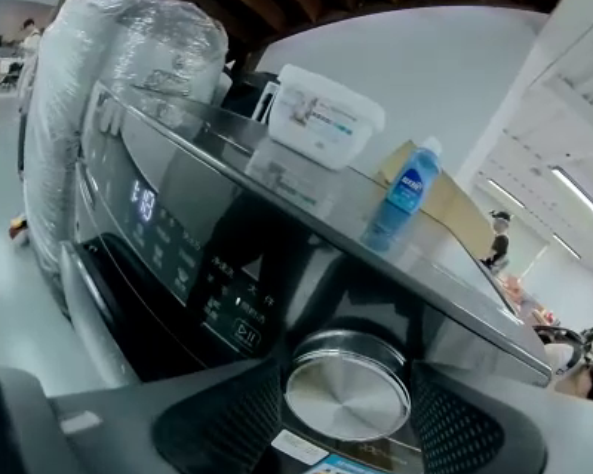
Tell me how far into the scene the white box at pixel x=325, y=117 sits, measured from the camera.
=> 0.284 meters
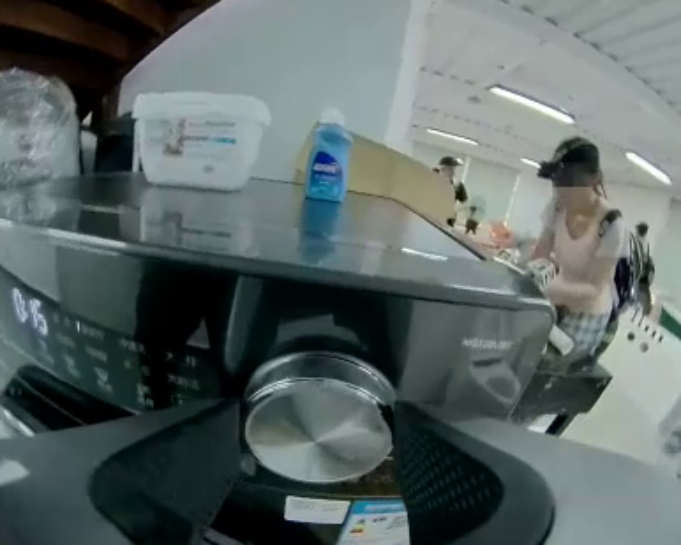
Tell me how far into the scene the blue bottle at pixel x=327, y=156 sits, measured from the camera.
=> 0.307 meters
